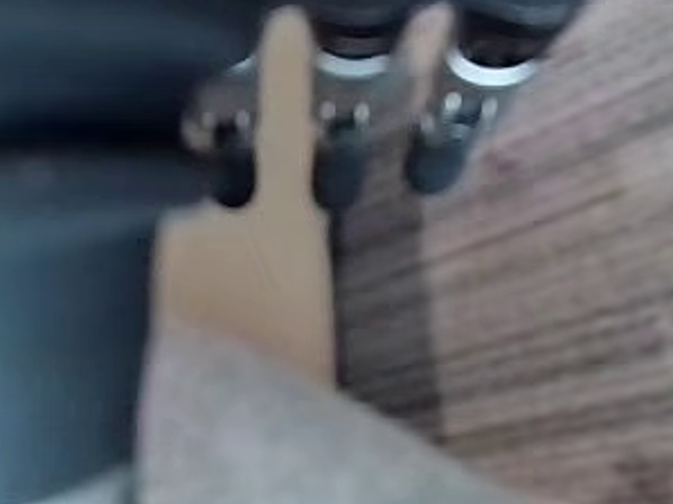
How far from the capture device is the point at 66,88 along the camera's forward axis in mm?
53

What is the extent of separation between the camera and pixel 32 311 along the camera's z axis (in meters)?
0.05

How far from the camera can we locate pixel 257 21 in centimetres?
6.8

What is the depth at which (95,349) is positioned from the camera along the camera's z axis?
0.187 feet

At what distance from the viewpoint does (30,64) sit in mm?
50

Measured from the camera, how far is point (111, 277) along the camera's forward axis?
0.187 ft

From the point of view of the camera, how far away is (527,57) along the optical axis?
0.14 m
